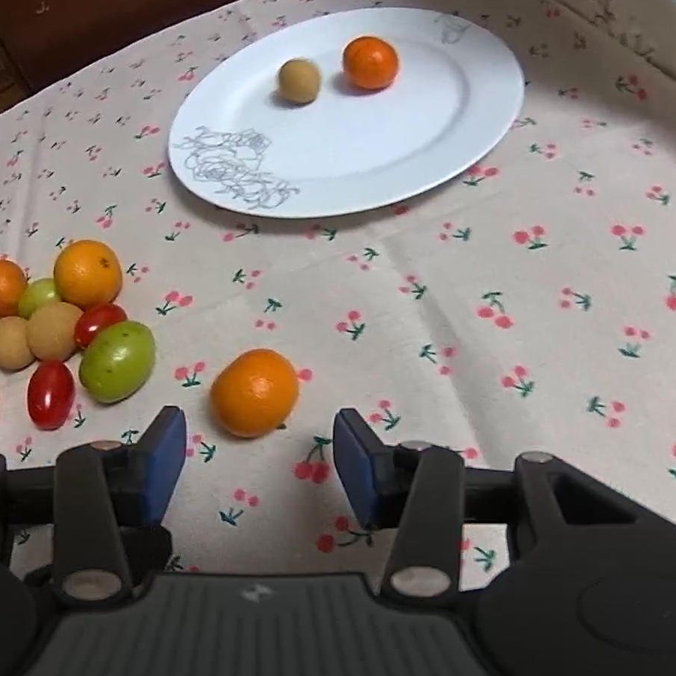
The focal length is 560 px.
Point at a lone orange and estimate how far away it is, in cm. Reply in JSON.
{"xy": [253, 393], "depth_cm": 18.4}
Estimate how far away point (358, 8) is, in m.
0.390
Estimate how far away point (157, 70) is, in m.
0.418
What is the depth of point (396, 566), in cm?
6.1
